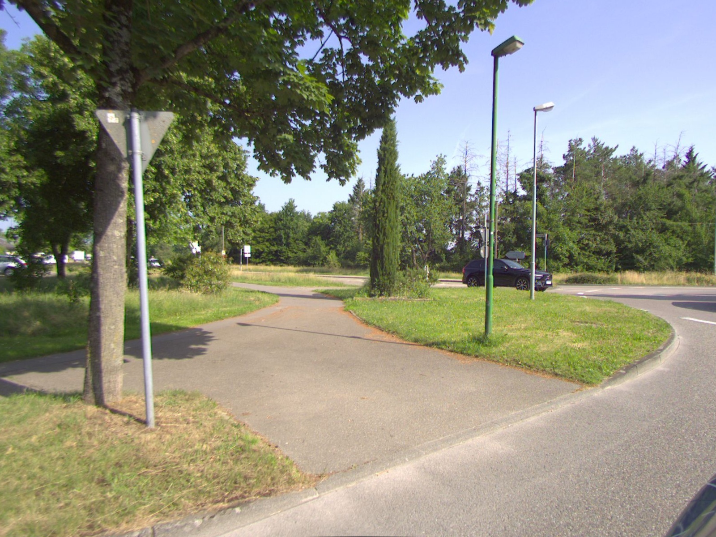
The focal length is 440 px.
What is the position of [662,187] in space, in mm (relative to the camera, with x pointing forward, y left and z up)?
(46157, -31993, 8163)

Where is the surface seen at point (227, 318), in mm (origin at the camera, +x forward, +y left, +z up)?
(11580, 3383, -1240)

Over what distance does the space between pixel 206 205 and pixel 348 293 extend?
6.57 meters

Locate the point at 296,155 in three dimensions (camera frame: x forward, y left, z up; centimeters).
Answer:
(558, 78, 136)

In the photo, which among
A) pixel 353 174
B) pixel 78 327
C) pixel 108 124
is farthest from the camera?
pixel 78 327

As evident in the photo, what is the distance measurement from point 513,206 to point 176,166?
4445 cm

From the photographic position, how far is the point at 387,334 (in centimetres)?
945

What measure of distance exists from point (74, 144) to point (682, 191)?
56.1m

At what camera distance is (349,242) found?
250ft

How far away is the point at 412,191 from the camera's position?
1829 inches

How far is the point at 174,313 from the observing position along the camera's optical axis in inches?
448

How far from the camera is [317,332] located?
9.56m

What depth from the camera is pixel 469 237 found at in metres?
61.5

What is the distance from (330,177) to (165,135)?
3.50 meters

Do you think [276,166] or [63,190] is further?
[63,190]

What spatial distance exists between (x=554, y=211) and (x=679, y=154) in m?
28.8

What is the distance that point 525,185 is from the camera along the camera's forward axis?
164 ft

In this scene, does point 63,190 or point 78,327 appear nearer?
point 78,327

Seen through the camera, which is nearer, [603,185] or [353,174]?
[353,174]

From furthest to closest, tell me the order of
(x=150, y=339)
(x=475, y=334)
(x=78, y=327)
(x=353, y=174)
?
(x=78, y=327), (x=150, y=339), (x=475, y=334), (x=353, y=174)

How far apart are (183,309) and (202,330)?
7.74 feet

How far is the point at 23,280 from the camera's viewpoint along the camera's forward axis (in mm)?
15858

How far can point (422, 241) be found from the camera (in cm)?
5652
